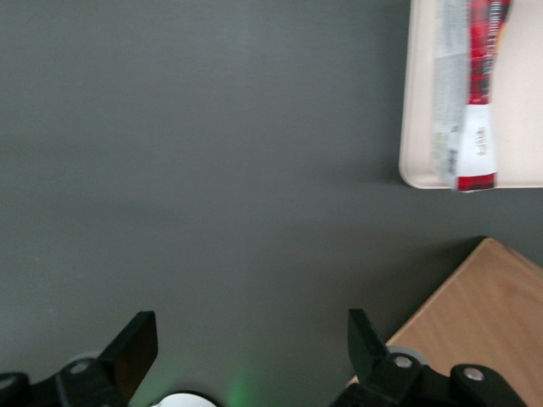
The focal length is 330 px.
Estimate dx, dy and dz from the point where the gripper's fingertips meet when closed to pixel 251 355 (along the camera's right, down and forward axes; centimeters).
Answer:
(-2.9, 22.0, 44.1)

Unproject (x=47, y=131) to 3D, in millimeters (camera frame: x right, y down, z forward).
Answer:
(-345, -116, 499)

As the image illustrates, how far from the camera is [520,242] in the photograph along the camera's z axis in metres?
0.46

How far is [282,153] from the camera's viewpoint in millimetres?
463

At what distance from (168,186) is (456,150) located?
391 mm

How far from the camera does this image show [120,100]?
0.47 meters

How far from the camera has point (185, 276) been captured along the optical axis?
56.2 cm

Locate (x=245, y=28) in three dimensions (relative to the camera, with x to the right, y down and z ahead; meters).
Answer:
(-0.036, -0.226, 0.413)

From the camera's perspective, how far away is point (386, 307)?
1.733 feet

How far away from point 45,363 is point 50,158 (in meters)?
0.46

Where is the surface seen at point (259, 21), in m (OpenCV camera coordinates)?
(-0.018, -0.232, 0.408)

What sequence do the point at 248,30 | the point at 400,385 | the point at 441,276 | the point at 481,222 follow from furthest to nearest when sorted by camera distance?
the point at 441,276, the point at 481,222, the point at 248,30, the point at 400,385

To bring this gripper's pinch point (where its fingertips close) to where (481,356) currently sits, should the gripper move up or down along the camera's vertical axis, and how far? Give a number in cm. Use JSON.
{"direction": "down", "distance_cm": 11.6}

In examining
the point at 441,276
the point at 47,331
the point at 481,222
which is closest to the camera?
the point at 481,222

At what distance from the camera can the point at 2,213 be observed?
56.6cm

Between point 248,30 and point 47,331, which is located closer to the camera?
point 248,30

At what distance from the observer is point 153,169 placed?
1.634 feet

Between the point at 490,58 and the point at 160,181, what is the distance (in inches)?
17.21

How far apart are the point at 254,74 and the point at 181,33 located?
108 millimetres

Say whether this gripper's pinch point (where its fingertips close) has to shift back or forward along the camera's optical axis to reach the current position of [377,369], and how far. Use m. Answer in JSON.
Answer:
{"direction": "back", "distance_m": 0.059}

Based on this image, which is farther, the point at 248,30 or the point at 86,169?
the point at 86,169

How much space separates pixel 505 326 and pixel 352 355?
323 mm

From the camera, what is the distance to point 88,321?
24.81 inches

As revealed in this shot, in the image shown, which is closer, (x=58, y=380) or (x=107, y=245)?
(x=58, y=380)

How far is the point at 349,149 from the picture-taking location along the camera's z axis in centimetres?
44.8

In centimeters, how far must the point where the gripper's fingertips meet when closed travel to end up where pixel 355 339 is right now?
5.3

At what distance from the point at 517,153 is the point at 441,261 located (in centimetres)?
17.6
